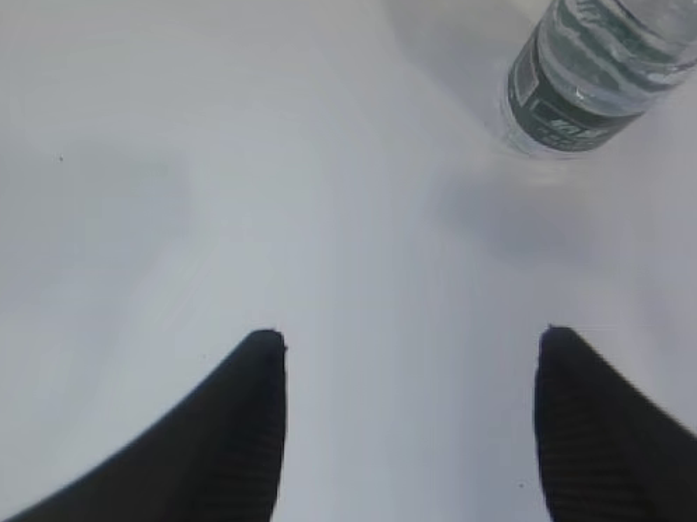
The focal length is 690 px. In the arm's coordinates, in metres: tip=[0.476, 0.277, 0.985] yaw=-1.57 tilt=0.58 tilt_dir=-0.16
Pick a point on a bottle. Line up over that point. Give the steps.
Bottle: at (609, 52)
Going straight down, the gripper lands at: (359, 352)
Error right in the image ≈ 0.080 m
Error up in the image ≈ 0.105 m
Image right, in the arm's axes = (cos(yaw), sin(yaw)) = (cos(-1.57), sin(-1.57)) = (0.001, -1.000)
Image up, in the arm's axes = (-sin(yaw), cos(yaw)) = (1.000, 0.001)
Move = error right × image right + error up × image up = 0.080 × (0.001, -1.000) + 0.105 × (1.000, 0.001) = (0.105, -0.080) m
Target = tip + move = (0.476, 0.277) + (0.105, -0.080) = (0.581, 0.197) m
Distance to move = √(0.105² + (-0.080)²) = 0.132 m
Already lined up (within 0.02 m)? 0.132 ≥ 0.02, so no
